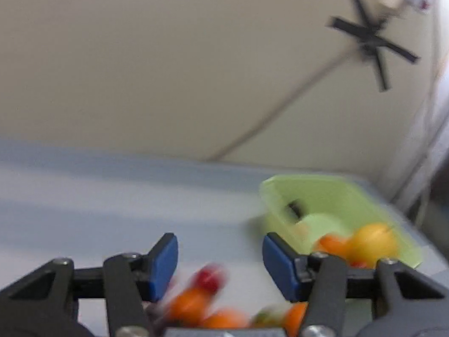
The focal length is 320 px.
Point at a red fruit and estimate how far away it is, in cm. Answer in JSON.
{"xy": [211, 278], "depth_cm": 24.1}
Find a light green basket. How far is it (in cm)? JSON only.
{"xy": [336, 207], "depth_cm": 42.5}
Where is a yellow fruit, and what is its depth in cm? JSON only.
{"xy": [373, 241], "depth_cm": 31.2}
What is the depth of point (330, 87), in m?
0.455
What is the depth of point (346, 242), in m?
0.323
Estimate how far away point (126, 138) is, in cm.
38.7
